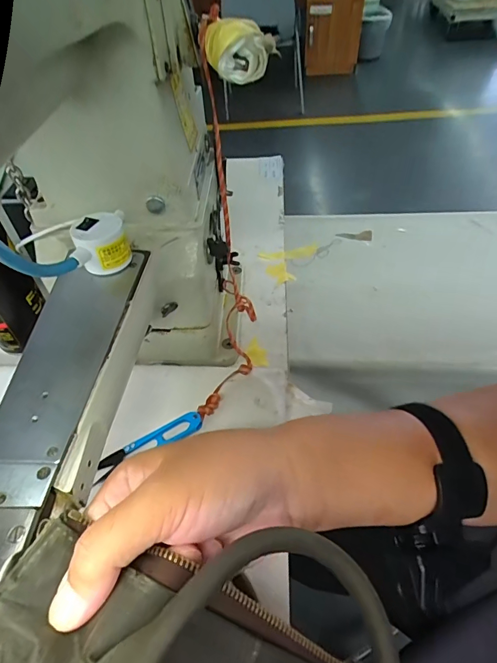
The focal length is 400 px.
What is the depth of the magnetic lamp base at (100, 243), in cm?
29.0
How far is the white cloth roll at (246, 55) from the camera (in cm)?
24.8
